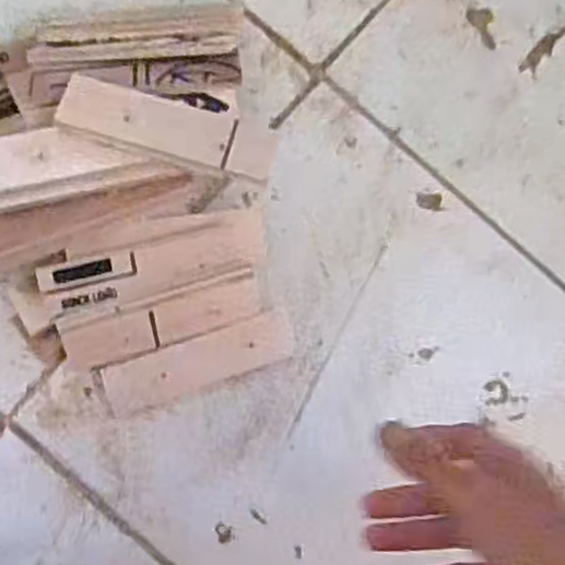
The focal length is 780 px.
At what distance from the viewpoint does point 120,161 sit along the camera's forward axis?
1.431 ft

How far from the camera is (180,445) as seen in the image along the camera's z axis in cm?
47.2

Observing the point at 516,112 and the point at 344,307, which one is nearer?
the point at 344,307

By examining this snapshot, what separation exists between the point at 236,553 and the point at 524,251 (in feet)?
0.896

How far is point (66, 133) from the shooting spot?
0.430 m

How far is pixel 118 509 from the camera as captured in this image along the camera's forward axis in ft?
1.508

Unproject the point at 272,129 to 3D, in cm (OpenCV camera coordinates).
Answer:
(-0.8, -9.9, 52.6)

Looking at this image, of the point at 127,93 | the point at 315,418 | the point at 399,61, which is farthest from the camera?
the point at 399,61

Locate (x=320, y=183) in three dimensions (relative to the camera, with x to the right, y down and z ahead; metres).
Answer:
(0.024, -0.064, 0.524)

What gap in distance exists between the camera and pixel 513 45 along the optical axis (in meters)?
0.570

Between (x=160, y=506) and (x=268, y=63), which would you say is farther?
(x=268, y=63)

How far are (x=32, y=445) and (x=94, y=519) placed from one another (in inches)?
2.35

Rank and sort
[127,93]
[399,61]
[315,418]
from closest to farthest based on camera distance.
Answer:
[127,93] < [315,418] < [399,61]

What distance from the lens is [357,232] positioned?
0.520 m

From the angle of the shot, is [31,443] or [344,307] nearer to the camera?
[31,443]

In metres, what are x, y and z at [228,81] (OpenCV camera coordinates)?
(-0.031, -0.113, 0.457)

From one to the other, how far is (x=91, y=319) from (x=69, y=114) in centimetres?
11.8

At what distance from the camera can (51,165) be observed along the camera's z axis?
0.428m

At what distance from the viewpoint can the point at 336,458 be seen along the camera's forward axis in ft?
1.610

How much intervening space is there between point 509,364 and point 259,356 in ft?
0.533

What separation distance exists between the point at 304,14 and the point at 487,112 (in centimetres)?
14.0

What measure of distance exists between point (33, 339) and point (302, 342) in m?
0.168

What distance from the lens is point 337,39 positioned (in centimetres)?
54.8
